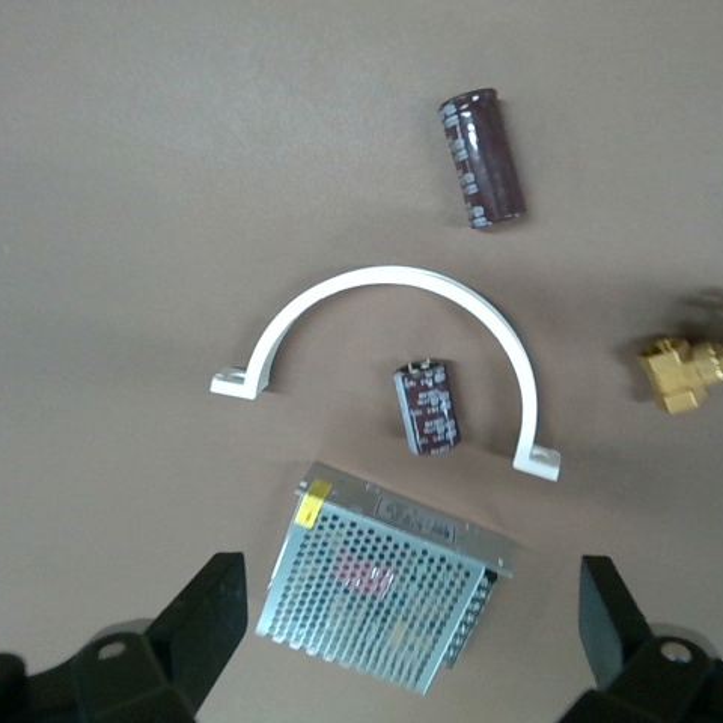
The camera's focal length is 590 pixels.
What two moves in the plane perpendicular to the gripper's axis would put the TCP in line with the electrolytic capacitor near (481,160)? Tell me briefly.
Shift 1.0 inches to the right and 6.0 inches up.
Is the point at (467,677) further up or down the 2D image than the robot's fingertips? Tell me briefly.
The point at (467,677) is further down in the 2D image.
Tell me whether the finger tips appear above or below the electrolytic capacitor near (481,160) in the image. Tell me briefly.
The finger tips appear below the electrolytic capacitor near (481,160) in the image.
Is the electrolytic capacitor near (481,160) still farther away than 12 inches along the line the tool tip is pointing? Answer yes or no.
No.
